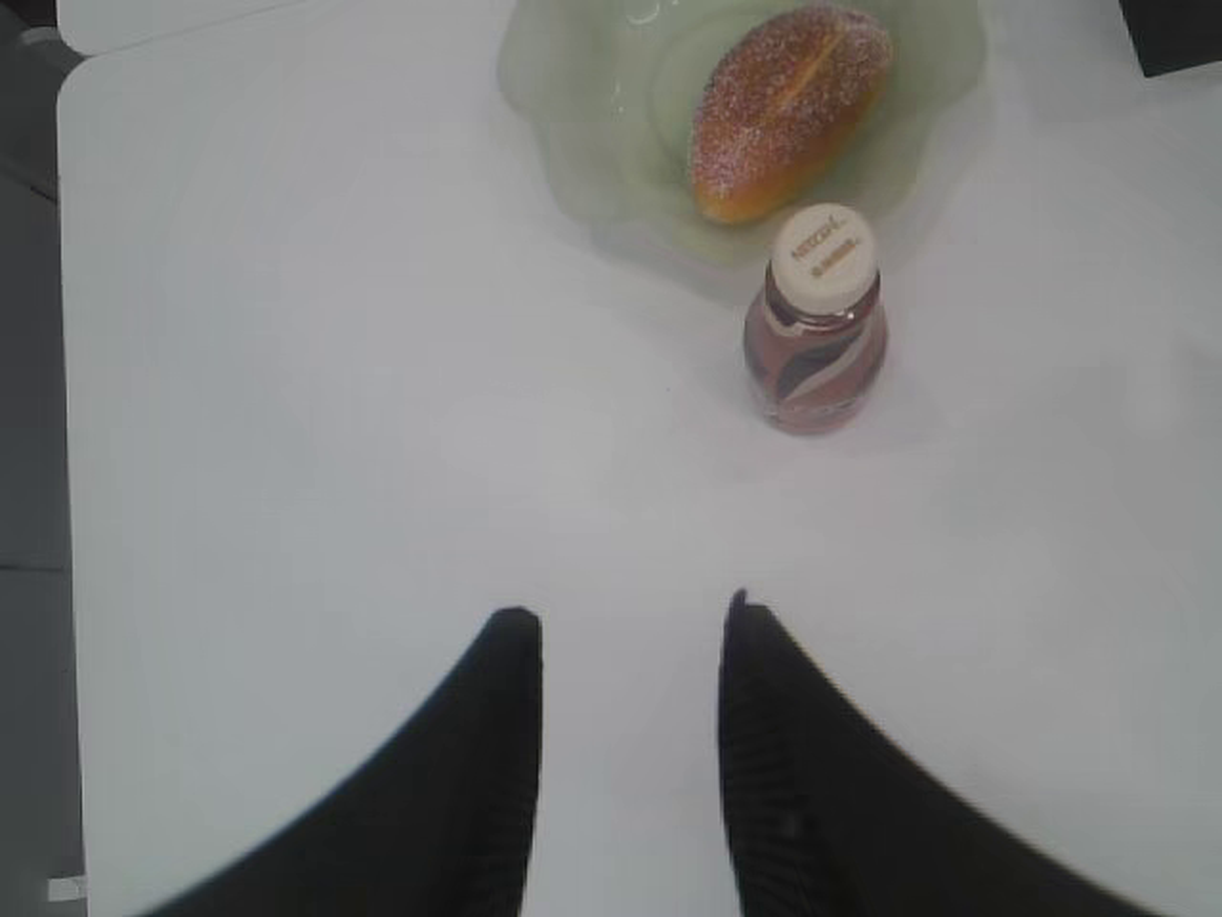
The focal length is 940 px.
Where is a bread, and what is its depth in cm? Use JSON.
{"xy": [795, 86], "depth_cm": 40.8}
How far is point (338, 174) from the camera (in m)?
0.512
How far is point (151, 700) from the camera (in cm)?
47.7
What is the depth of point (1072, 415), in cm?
42.2
